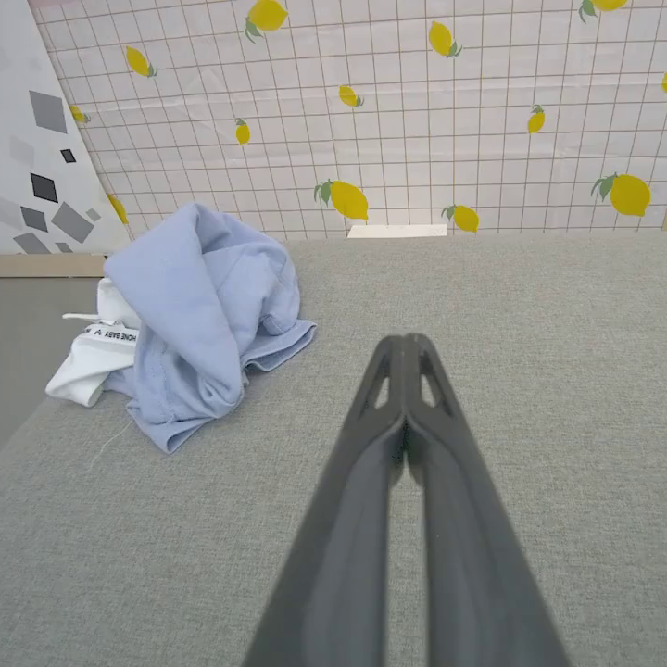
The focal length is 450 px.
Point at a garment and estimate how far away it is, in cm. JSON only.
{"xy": [202, 305], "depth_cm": 28.9}
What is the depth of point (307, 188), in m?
0.99
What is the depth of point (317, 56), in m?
0.83
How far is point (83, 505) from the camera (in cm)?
25.8
